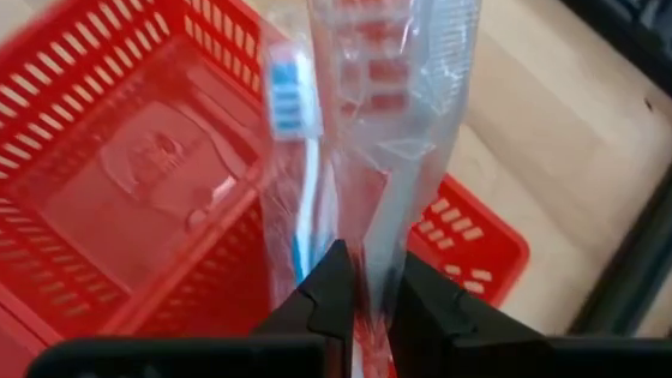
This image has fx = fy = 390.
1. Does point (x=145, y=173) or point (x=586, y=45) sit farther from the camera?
Point (x=586, y=45).
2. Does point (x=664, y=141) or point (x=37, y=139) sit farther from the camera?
Point (x=664, y=141).
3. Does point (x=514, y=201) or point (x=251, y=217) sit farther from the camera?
Point (x=514, y=201).
